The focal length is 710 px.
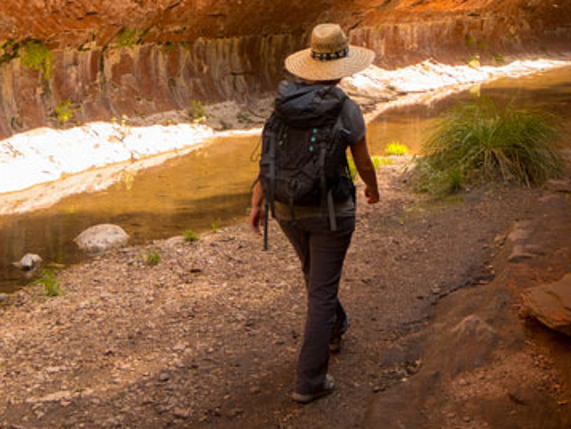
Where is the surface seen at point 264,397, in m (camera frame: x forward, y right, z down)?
(3.81, -0.08, 0.92)

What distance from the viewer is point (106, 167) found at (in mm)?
10613

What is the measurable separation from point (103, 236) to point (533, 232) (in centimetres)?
399

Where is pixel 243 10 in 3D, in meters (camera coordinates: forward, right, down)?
(13.33, -0.74, -3.90)

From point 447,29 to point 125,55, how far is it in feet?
34.1

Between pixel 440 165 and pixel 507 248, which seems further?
pixel 440 165

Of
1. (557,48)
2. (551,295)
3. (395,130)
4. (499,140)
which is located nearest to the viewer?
(551,295)

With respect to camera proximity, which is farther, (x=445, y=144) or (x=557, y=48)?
(x=557, y=48)

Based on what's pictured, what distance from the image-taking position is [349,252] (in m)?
5.71

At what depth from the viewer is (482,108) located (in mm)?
7956

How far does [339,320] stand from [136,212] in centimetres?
444

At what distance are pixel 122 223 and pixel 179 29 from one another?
6.01 meters

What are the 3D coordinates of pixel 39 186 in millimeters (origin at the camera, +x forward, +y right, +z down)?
(9560, -3121, -411)

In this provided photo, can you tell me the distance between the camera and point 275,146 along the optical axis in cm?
342

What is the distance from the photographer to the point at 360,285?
499 centimetres

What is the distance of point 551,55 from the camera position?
2286 centimetres

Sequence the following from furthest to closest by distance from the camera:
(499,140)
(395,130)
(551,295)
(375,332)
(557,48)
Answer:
(557,48) > (395,130) > (499,140) > (375,332) > (551,295)

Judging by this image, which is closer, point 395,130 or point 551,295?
point 551,295

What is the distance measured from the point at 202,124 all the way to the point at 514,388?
995cm

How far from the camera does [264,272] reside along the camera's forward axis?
18.1ft

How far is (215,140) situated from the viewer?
39.9 feet

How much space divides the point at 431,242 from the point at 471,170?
155 cm

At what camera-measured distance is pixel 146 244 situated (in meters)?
6.79
